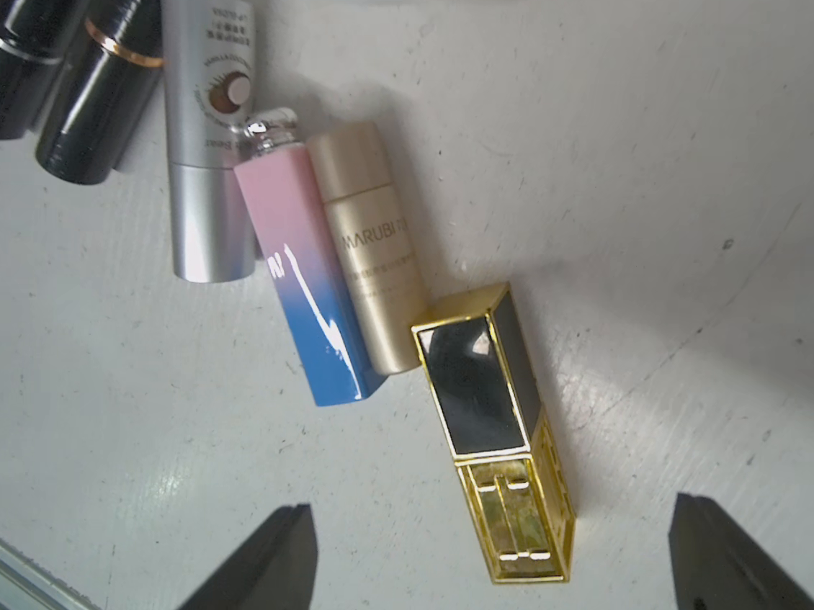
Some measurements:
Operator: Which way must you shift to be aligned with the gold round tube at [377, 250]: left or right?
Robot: left
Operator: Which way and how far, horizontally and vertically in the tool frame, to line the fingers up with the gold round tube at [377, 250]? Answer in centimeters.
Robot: left: 2.4 centimeters and up: 2.7 centimeters
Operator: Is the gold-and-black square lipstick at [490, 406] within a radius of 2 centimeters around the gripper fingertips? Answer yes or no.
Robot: no
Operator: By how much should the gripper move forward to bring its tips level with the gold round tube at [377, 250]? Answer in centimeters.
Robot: 5.6 centimeters
